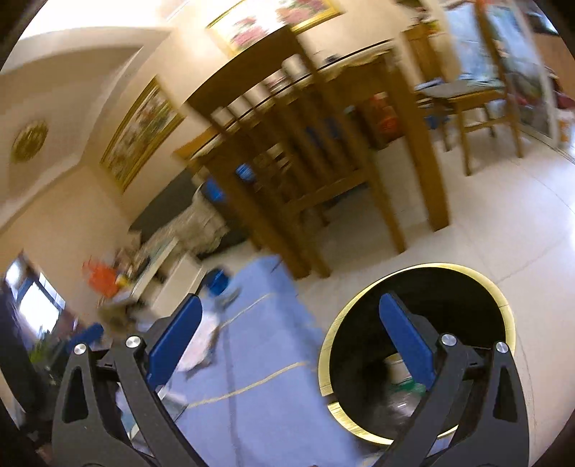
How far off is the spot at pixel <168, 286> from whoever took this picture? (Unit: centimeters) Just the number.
137.5
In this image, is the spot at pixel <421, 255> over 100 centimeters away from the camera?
No
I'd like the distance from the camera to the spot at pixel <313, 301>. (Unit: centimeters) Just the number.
95.7
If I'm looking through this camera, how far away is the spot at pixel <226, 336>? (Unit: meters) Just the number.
0.376
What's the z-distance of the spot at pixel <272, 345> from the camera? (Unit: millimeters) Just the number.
304
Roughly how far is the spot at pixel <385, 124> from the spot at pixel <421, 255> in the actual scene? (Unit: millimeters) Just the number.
1450
